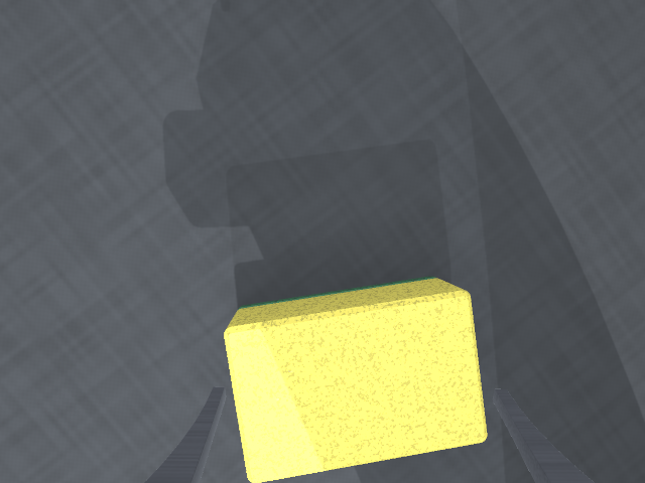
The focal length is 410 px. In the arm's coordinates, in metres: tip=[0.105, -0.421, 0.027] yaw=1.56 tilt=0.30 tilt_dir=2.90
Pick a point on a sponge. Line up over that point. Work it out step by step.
Sponge: pixel (355, 376)
Spot straight below the gripper: (340, 341)
Gap right in the image ≈ 0.006 m
Gap up in the image ≈ -0.014 m
Image right, in the arm's axes = (cos(yaw), sin(yaw)) = (cos(1.56), sin(1.56)) = (0.011, 1.000)
Image up, in the arm's axes = (-sin(yaw), cos(yaw)) = (-1.000, 0.011)
Move = gap right × image right + gap up × image up = 0.006 × (0.011, 1.000) + (-0.014) × (-1.000, 0.011) = (0.014, 0.006) m
Target = tip + move = (0.105, -0.421) + (0.014, 0.006) = (0.119, -0.415) m
Length of the move = √(0.014² + 0.006²) = 0.015 m
Already lined up (within 0.02 m)? 0.015 < 0.02, so yes
